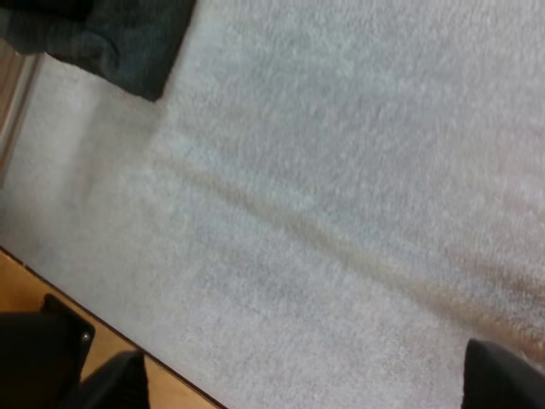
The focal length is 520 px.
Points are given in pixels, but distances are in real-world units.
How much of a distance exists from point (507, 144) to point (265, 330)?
233 mm

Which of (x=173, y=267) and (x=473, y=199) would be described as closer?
(x=473, y=199)

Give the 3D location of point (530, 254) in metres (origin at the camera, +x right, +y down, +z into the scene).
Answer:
(0.160, 0.027, 0.333)

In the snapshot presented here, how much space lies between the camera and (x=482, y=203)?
0.349 metres

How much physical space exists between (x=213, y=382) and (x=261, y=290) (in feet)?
0.305

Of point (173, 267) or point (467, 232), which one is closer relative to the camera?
point (467, 232)

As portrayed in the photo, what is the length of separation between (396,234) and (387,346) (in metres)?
0.081

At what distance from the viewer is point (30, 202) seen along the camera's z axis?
0.601 m

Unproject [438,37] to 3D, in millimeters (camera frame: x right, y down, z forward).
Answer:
(114, -125, 371)

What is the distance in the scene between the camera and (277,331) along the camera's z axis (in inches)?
16.75

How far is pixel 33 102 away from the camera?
24.02 inches

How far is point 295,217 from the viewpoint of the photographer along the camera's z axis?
424 millimetres

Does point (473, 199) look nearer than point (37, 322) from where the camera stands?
Yes

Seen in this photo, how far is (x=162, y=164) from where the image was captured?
50.3 centimetres

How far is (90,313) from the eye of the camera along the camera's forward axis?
0.537 meters

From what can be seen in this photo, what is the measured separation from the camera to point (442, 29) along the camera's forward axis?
370 mm

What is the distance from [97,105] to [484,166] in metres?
0.397

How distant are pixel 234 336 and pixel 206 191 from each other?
0.132 metres

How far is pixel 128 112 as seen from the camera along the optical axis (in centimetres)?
53.1

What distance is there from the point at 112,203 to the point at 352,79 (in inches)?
10.92

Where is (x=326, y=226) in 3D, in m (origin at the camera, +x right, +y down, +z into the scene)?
(0.038, 0.011, 0.409)
